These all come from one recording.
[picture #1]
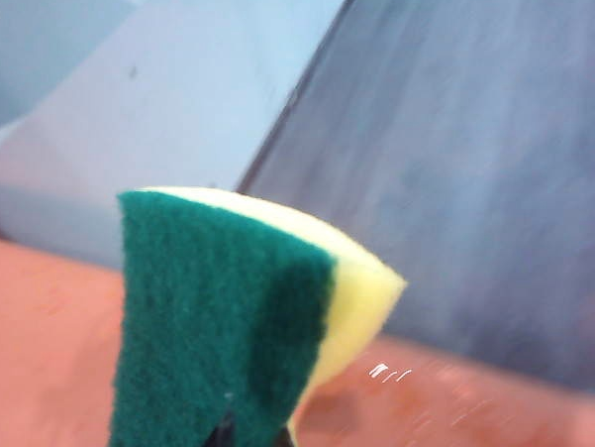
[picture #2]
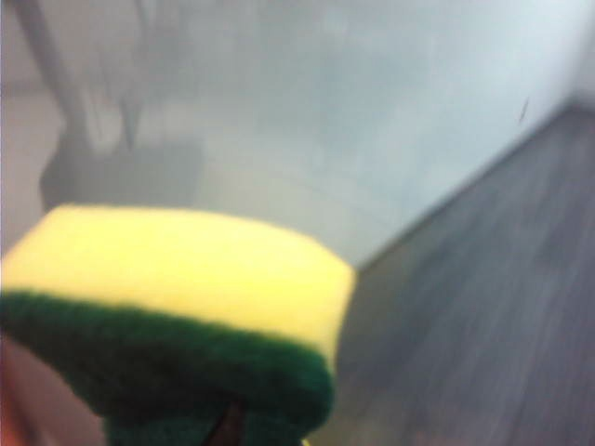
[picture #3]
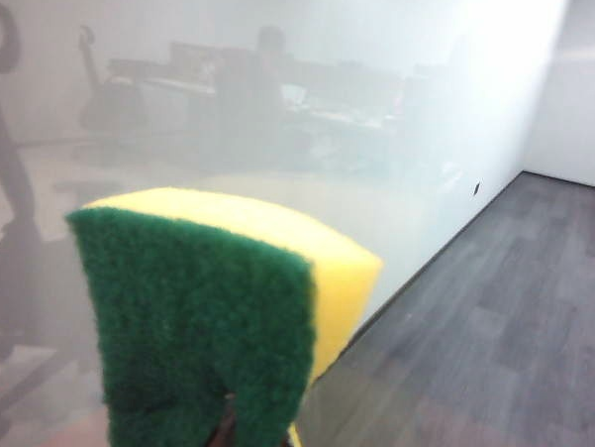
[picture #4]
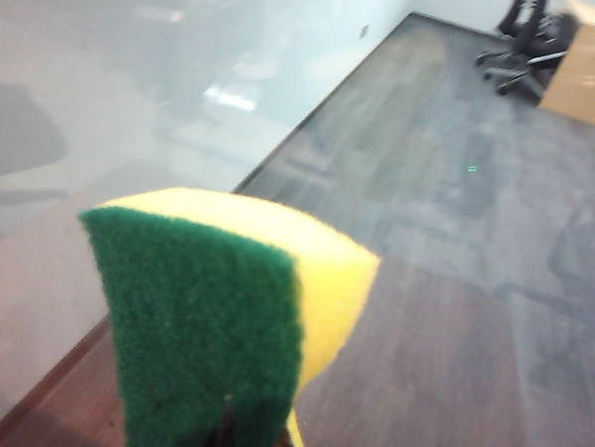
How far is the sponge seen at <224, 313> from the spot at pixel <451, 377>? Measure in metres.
Approx. 1.55 m

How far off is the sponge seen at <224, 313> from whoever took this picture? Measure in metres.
Approx. 0.09 m

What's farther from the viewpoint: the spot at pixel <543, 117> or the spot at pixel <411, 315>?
The spot at pixel <543, 117>

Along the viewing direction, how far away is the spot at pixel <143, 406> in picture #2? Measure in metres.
Approx. 0.10 m

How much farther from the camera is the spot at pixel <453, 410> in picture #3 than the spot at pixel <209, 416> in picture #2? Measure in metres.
1.54 m

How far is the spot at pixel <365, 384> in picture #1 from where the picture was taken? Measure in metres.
Approx. 0.26 m

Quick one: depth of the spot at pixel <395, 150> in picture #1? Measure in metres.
Approx. 1.33 m

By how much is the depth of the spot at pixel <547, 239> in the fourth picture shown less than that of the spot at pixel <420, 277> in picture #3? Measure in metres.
0.40 m

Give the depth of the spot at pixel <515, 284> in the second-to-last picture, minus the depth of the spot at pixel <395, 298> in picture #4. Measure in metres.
0.99 m

